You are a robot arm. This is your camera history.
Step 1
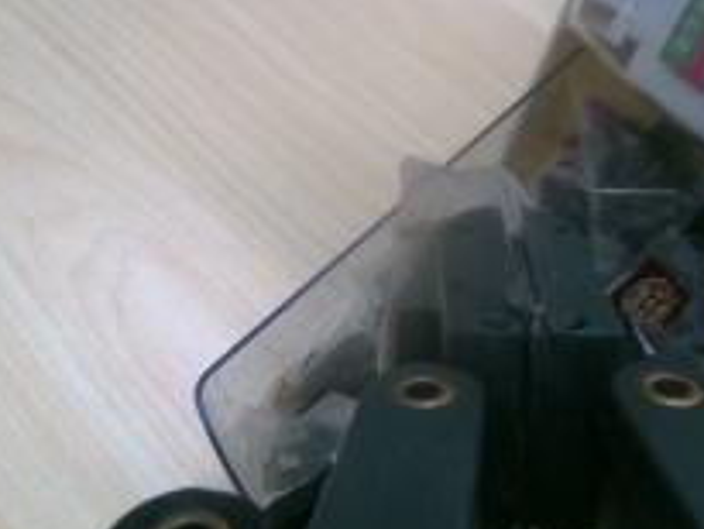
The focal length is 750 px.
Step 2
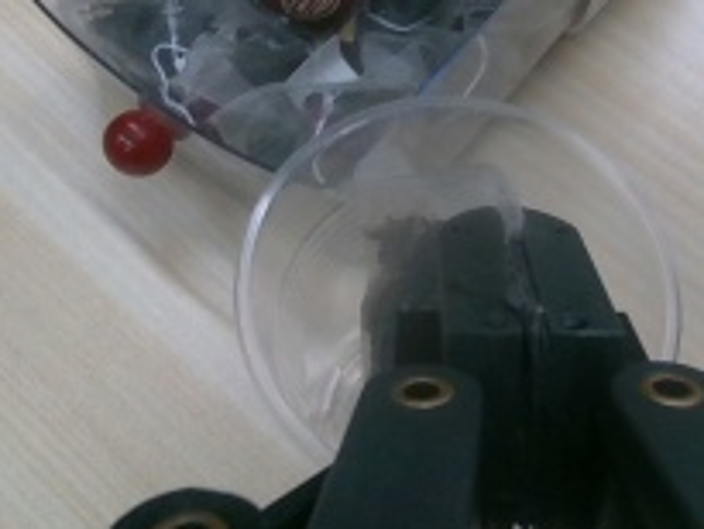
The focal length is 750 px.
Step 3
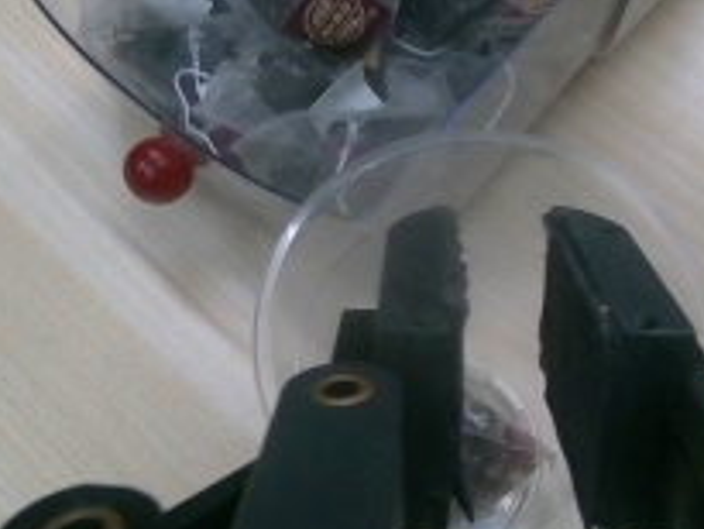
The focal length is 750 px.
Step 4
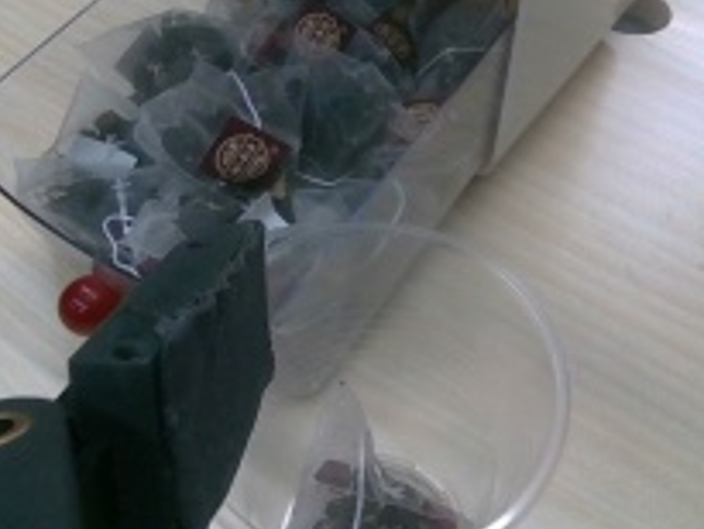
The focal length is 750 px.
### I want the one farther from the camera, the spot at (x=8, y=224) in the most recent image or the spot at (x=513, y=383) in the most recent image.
The spot at (x=8, y=224) in the most recent image

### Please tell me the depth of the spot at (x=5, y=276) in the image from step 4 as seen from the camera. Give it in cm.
26.6 cm

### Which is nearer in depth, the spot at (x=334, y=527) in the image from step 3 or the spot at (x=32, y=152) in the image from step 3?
The spot at (x=334, y=527) in the image from step 3

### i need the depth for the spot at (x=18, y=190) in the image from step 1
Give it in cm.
25.3 cm

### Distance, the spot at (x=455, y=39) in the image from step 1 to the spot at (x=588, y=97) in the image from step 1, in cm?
14.3 cm

